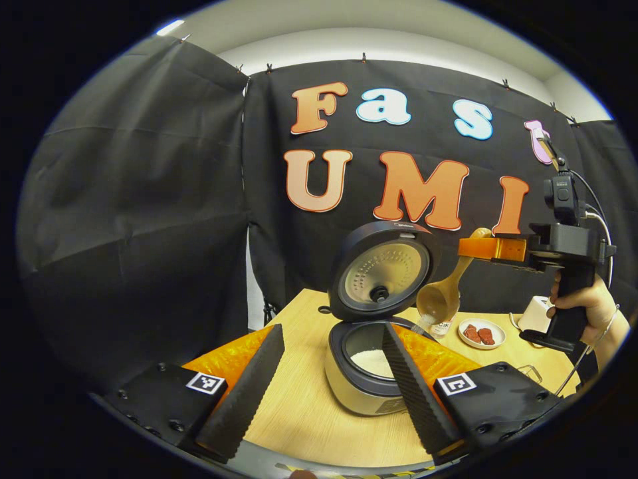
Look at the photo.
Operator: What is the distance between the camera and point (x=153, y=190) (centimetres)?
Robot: Approximately 53.5 centimetres.
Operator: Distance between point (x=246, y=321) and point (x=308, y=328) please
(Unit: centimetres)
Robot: They're about 68.7 centimetres apart.
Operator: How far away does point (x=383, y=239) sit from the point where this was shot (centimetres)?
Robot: 33.9 centimetres or so.
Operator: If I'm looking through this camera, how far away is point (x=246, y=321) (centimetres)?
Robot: It's roughly 112.8 centimetres from the lens.
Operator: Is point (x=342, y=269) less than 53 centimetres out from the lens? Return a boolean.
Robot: True
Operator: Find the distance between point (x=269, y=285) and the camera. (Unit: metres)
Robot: Estimated at 1.123 metres.
